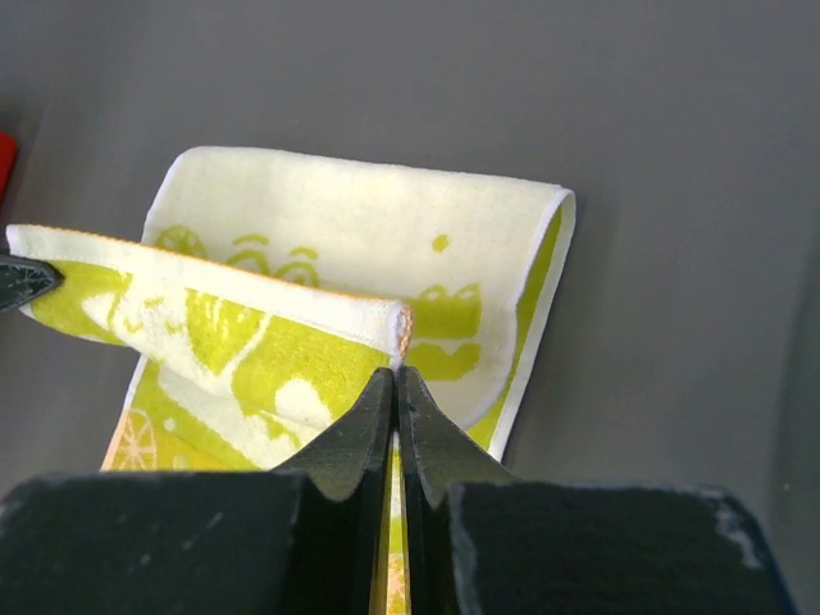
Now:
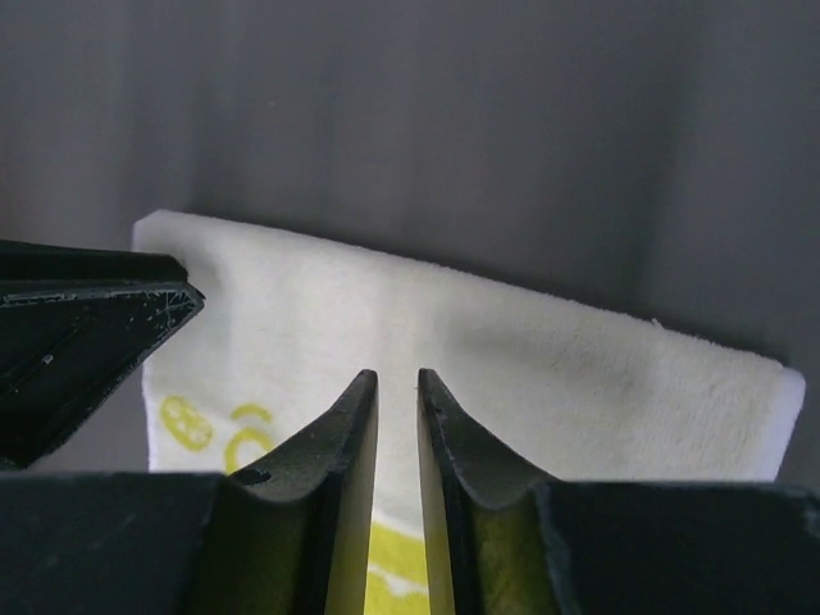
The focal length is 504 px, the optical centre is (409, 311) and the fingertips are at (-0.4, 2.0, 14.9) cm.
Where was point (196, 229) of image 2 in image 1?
[223, 152]
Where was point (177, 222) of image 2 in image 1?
[211, 150]
